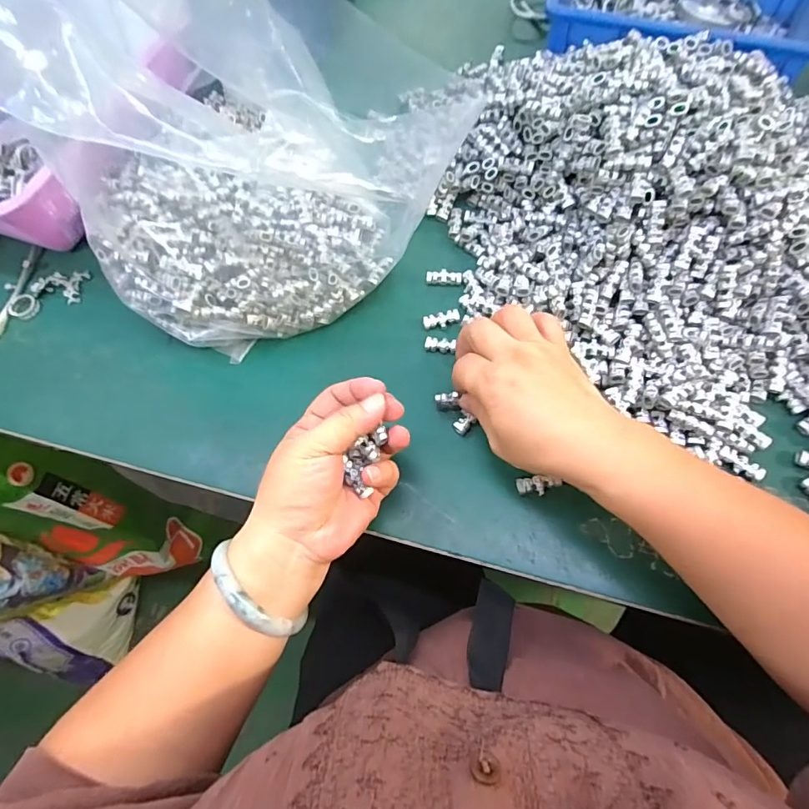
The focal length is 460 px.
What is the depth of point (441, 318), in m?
0.38
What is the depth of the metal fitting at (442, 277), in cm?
40.0
